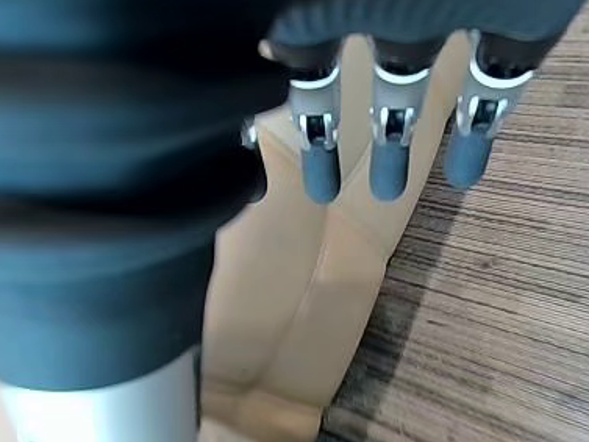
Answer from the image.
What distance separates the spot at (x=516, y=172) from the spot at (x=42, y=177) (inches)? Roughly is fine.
25in

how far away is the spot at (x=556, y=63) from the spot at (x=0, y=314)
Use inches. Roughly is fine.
29in

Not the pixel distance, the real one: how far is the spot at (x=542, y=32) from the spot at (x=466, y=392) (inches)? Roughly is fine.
20in

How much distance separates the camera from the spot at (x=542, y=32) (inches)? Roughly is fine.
4in

